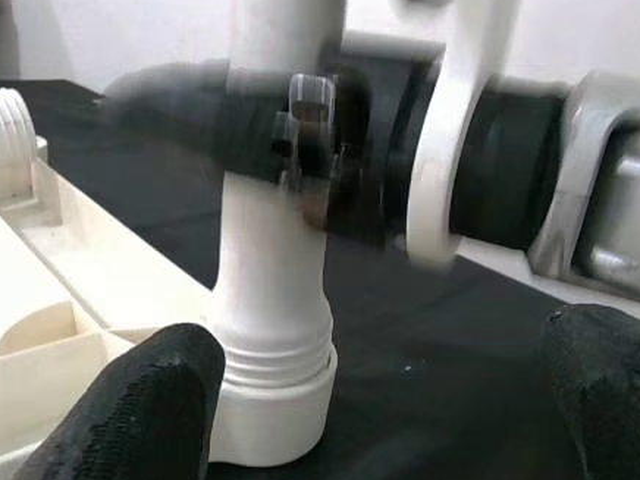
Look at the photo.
Can you tell me whether point 47,282 or point 138,444 is closer to the camera?
point 138,444
Find the depth of point 476,122. Answer in m. Just the number.
0.150
What distance separates point 88,341 from the camera? Answer in m. Just the number.
0.244
